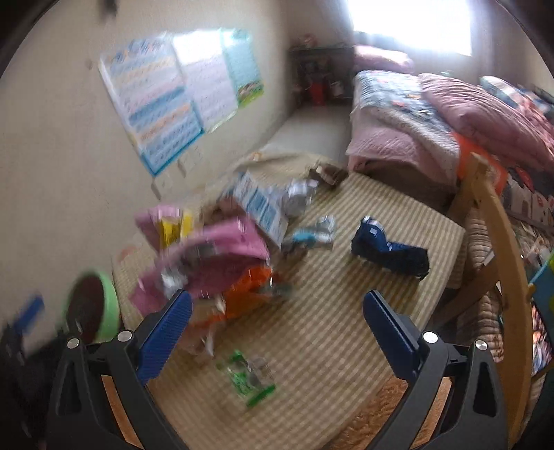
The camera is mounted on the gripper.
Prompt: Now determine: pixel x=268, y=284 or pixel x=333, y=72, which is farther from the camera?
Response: Pixel x=333, y=72.

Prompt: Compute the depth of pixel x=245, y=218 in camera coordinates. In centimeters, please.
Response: 22.9 cm.

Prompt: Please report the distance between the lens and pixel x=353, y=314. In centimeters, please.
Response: 23.8 cm.

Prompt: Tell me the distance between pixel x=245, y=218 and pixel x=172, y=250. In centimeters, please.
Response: 8.5 cm.

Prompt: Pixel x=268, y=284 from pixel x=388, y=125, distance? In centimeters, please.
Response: 49.8 cm.

